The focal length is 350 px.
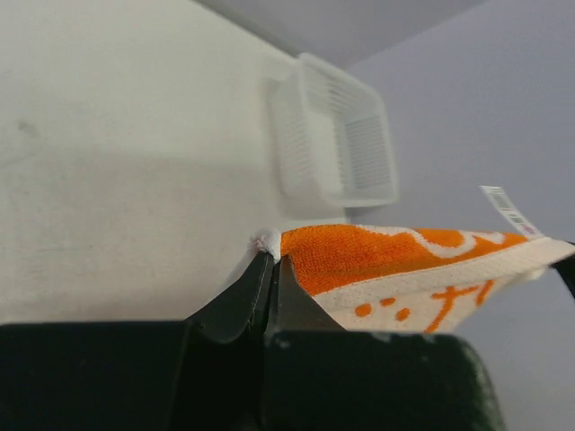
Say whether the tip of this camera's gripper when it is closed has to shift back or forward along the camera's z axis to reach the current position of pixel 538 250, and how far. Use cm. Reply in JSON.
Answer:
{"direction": "forward", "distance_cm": 6.9}

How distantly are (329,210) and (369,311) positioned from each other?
606 mm

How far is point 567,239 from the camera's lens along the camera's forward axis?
623 millimetres

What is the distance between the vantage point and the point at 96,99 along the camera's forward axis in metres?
0.425

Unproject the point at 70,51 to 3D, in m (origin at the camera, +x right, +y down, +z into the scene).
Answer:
(-0.253, -0.197, 0.410)

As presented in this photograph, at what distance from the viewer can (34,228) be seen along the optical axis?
352mm

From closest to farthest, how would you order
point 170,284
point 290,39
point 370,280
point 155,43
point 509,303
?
point 370,280
point 170,284
point 155,43
point 509,303
point 290,39

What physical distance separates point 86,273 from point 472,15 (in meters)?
0.826

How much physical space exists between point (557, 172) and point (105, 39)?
76.0 centimetres

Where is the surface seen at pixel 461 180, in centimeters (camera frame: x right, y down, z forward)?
(36.7, -8.1, 73.4)

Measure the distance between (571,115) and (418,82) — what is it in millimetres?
295

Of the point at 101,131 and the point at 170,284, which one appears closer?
the point at 101,131

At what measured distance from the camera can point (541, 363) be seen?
0.644m

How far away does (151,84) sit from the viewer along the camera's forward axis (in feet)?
1.601

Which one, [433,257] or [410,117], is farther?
[410,117]

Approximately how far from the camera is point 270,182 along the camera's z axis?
0.651 m

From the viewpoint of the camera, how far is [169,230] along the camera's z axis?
47.2 cm

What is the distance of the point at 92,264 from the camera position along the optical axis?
39.0cm

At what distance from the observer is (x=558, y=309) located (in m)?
0.626

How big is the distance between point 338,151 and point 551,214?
0.453 meters

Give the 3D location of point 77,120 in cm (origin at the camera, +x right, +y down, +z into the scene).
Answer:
(-23.9, -11.4, 40.2)

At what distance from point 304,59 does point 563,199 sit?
530mm

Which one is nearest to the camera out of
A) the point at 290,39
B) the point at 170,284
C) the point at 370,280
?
the point at 370,280

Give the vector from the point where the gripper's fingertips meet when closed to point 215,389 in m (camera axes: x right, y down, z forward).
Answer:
(-0.005, 0.007, -0.099)

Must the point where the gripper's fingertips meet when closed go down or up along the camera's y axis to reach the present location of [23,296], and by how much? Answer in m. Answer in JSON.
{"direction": "down", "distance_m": 0.057}

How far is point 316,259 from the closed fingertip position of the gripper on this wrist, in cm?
2.2

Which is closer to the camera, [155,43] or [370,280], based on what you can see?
[370,280]
